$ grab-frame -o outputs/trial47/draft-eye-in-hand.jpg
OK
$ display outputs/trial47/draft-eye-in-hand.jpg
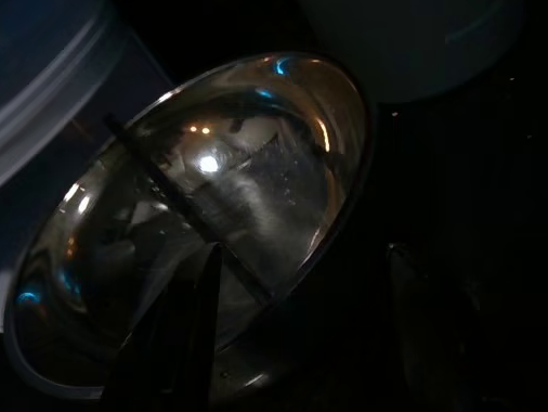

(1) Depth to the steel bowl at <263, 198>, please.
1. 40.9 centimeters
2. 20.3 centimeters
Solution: 2
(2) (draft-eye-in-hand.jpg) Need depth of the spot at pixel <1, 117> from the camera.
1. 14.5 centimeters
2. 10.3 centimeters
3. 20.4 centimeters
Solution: 3
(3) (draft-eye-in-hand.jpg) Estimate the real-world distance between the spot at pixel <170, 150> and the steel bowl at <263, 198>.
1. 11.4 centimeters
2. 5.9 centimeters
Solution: 2
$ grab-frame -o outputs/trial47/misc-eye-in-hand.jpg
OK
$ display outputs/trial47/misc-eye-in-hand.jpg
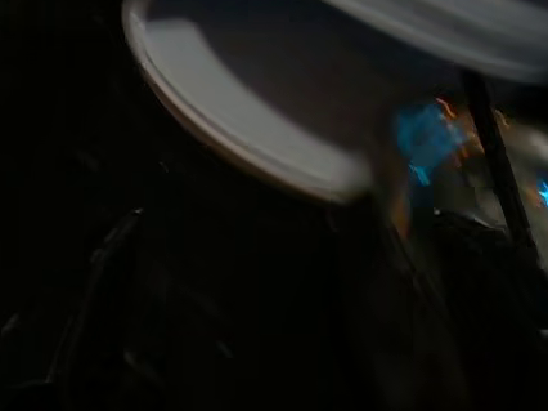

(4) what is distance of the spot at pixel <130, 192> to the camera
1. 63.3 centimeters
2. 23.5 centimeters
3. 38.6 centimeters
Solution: 2
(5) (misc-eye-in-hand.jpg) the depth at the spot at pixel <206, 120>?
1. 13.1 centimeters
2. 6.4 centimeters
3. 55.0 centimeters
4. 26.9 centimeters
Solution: 4
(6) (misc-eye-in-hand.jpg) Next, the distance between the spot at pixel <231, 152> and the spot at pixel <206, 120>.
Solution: 2.2 centimeters.
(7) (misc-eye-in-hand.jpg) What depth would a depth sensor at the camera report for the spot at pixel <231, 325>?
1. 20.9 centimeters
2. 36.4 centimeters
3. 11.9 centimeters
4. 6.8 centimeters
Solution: 1
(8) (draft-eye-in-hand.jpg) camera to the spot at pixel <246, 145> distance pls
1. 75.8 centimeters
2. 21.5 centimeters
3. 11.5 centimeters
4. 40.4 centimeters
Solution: 2
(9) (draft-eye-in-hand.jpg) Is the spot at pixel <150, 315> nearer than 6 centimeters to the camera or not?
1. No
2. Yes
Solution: 1
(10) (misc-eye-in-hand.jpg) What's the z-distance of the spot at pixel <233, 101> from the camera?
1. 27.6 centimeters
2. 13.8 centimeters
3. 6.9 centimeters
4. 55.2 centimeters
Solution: 1
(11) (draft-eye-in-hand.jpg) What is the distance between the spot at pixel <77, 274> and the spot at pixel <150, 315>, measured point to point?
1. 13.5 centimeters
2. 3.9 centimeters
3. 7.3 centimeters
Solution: 1
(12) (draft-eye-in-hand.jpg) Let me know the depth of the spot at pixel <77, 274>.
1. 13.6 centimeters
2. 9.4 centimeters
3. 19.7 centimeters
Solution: 3
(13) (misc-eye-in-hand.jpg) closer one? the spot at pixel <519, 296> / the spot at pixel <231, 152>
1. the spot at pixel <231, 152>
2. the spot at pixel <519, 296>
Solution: 2
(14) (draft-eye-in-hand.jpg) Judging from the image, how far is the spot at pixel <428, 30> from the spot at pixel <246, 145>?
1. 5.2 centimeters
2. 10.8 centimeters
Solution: 2
